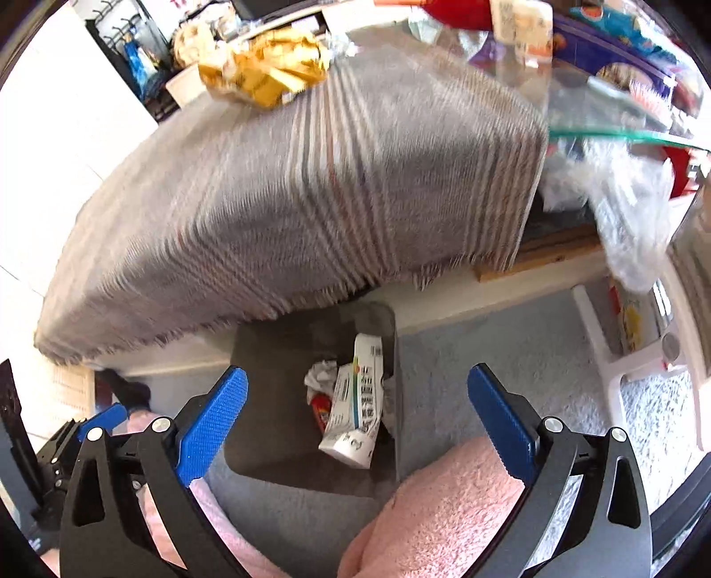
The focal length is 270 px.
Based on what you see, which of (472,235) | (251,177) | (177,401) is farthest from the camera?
(177,401)

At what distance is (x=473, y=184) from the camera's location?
15.9 centimetres

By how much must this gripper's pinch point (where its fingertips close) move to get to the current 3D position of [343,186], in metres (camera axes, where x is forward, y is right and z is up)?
(0.025, -0.008, 0.099)

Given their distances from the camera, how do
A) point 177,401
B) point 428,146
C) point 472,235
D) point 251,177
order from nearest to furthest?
point 428,146 → point 251,177 → point 472,235 → point 177,401

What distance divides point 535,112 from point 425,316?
36.4 centimetres

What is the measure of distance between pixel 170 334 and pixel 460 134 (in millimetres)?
379

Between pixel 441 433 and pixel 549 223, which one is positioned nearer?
pixel 549 223

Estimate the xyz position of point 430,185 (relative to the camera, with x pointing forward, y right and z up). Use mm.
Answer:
(160, 48, 68)

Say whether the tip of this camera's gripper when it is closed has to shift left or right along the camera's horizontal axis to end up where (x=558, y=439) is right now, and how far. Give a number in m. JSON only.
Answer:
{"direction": "right", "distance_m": 0.057}

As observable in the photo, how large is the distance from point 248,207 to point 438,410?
402 millimetres

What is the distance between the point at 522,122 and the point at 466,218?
86 mm

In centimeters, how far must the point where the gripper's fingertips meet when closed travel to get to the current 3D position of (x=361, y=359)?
20.2

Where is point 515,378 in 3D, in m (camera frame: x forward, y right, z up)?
(0.390, 0.272, -0.145)

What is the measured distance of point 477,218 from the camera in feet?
0.617

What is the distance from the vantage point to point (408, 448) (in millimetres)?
387

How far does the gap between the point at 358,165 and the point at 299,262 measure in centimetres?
9.9

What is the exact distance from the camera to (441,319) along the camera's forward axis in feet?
1.470

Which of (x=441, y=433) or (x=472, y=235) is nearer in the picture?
(x=472, y=235)

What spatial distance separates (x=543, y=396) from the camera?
0.361 meters

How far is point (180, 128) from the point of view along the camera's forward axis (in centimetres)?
34.0

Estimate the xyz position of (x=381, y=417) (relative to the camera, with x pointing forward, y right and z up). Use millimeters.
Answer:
(286, 29, -141)

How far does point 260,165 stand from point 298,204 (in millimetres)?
49

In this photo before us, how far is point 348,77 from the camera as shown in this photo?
215 mm

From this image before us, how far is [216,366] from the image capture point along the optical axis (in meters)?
0.535

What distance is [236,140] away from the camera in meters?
0.211

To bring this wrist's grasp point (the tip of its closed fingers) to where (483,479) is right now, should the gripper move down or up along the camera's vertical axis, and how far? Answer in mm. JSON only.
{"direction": "down", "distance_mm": 188}

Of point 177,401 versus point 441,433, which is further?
point 177,401
